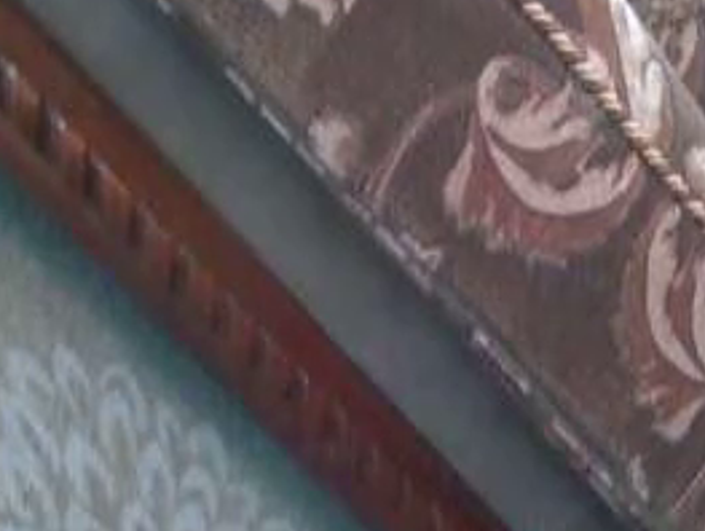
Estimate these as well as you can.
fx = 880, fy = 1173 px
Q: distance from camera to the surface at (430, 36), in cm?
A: 57.7 centimeters.
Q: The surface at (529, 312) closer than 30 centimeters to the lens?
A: No.
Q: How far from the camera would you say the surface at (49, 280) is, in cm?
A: 79.0 centimeters.
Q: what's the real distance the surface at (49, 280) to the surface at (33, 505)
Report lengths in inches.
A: 7.7 inches.
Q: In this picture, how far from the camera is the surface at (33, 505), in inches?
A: 25.1 inches.
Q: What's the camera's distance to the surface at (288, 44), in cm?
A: 57.1 centimeters.
